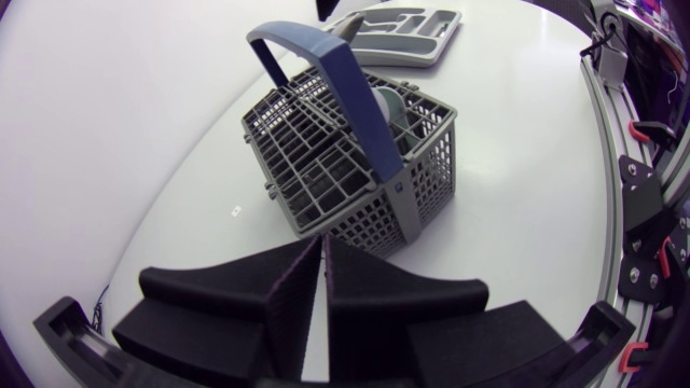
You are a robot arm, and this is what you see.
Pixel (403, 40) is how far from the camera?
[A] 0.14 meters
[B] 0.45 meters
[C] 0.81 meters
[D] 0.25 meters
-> B
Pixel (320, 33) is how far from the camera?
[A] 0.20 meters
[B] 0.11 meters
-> B
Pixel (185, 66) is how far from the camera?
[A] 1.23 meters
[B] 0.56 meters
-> B
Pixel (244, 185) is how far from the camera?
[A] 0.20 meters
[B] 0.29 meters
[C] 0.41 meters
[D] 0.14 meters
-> C
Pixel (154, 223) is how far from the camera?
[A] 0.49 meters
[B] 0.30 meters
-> A
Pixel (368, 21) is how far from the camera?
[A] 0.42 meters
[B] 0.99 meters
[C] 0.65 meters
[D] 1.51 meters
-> C
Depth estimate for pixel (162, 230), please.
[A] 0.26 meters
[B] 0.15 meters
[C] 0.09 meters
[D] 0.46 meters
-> D
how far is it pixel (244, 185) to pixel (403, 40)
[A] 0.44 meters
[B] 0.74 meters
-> A
